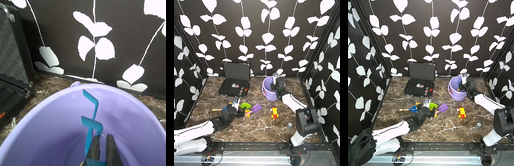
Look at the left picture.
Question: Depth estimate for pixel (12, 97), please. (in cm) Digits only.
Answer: 36.3

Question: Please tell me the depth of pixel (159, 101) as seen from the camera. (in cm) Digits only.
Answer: 33.7

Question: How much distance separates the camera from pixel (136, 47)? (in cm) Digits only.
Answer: 28.2

